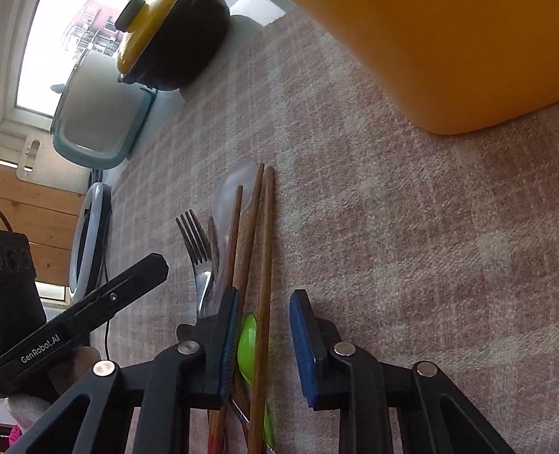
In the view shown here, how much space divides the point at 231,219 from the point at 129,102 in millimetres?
336

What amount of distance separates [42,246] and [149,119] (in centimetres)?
42.2

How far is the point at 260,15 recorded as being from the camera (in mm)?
224

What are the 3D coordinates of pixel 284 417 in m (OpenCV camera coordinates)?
(0.005, 0.101, 0.123)

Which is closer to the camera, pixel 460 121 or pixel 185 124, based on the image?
pixel 460 121

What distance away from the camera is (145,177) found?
316mm

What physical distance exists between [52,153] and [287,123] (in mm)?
707

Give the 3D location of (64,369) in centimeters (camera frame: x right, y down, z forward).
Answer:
(-13.7, 9.4, 12.2)

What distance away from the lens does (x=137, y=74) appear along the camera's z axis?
247 millimetres

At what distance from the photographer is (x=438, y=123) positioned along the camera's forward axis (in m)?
0.089

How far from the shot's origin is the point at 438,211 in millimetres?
98

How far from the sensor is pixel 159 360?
70mm

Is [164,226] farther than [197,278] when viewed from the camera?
Yes

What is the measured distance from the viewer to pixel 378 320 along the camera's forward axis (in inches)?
4.17

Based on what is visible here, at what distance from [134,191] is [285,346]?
0.305m

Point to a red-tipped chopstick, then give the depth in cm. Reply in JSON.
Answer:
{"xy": [265, 274], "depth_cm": 14.7}

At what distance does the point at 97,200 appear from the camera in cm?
40.8
